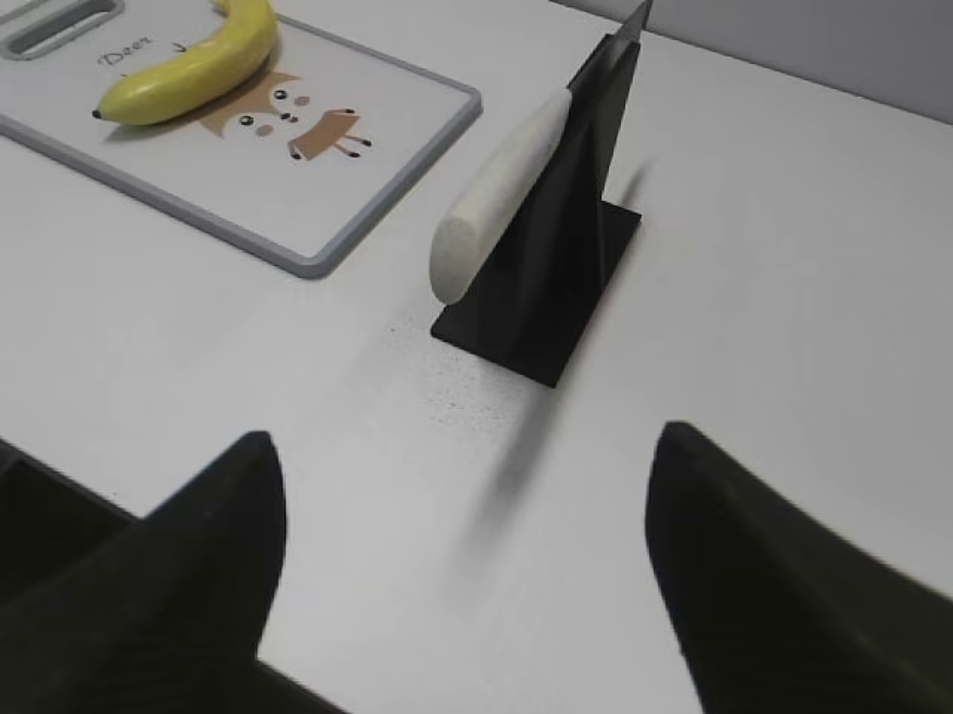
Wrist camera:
Distance between end-effector fingertips and the black stand seen at column 524, row 313?
A: 27.8 cm B: 16.9 cm C: 10.2 cm
A

how far is the hand from the knife handle at the finger tips
A: 16.2 cm B: 40.7 cm C: 25.7 cm
A

